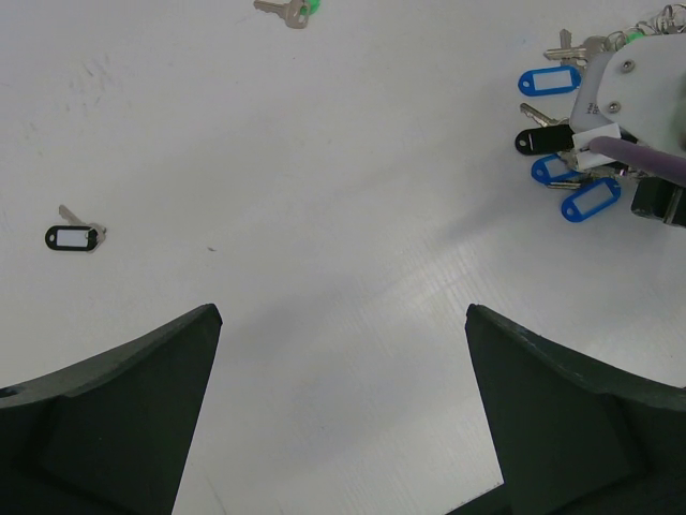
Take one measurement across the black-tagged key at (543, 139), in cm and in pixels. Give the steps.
True size ≈ 2.1 cm
Opposite edges: (542, 128), (546, 153)
Size in pixels = √((546 − 542)² + (153 − 128)²) = 25 px
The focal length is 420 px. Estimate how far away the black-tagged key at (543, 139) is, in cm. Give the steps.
Depth = focal length × true size ÷ size in pixels = 420 × 2.1 ÷ 25 = 35.3 cm
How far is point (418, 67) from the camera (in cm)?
35.7
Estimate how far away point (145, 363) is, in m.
0.095
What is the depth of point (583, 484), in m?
0.076
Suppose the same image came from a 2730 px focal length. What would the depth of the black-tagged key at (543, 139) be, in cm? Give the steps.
Depth = focal length × true size ÷ size in pixels = 2730 × 2.1 ÷ 25 = 229.3 cm
